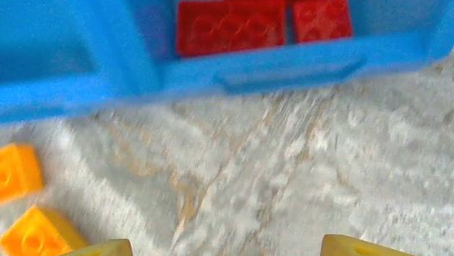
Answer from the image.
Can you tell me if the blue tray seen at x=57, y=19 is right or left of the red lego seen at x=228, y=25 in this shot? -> Left
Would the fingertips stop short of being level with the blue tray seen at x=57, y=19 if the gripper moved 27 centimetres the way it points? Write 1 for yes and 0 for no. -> 0
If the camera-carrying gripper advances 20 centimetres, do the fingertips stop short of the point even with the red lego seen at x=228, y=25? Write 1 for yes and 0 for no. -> 0
